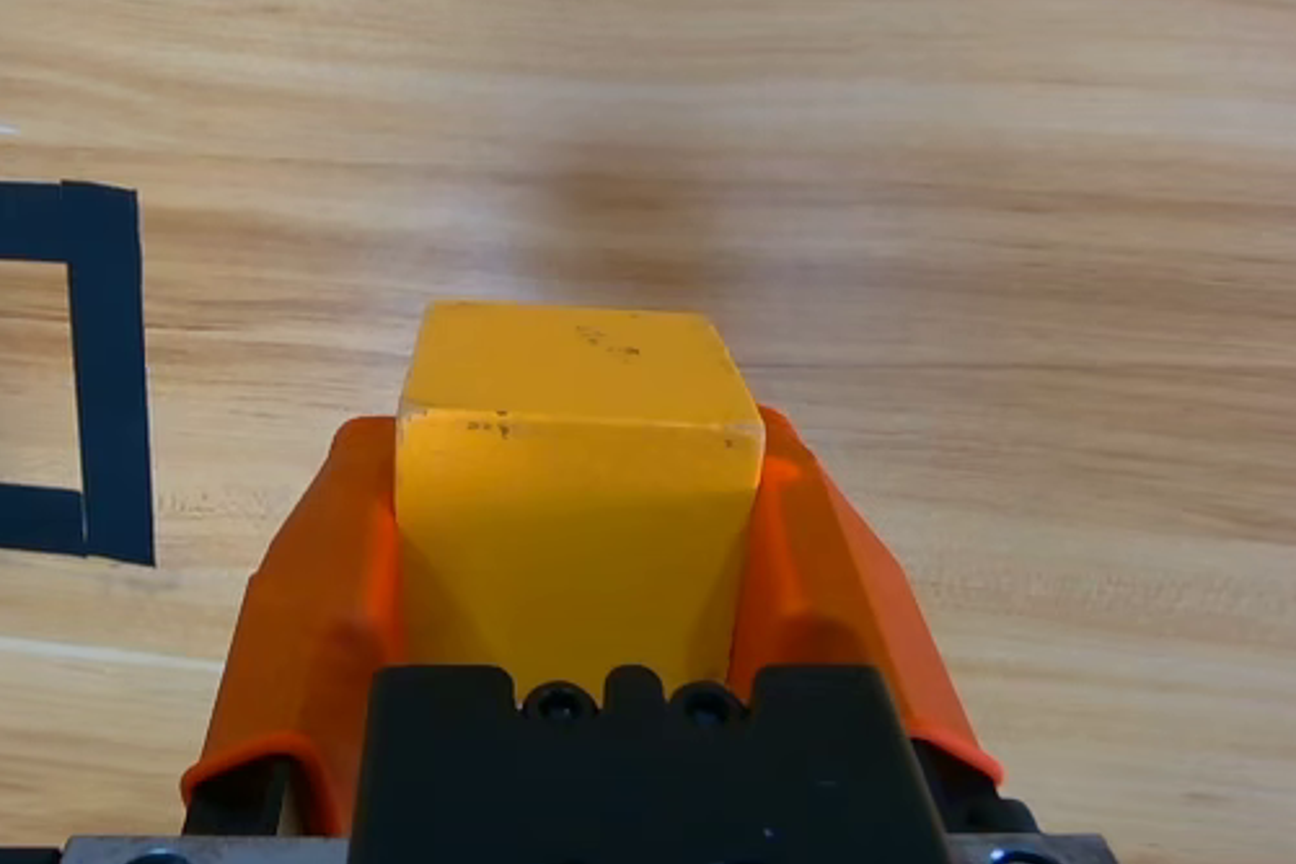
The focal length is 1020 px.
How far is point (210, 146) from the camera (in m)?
0.244
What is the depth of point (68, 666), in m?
0.291
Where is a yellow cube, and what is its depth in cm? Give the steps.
Pixel: (578, 443)
Edge pixels: (397, 492), (749, 511)
Apparent size = sqrt((749 - 397)^2 + (511 - 492)^2) = 353 px
Real size ≈ 4.1 cm
Distance from the camera = focal length * real size / apparent size = 1020 * 4.1 / 353 = 11.8 cm
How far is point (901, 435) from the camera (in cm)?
24.4
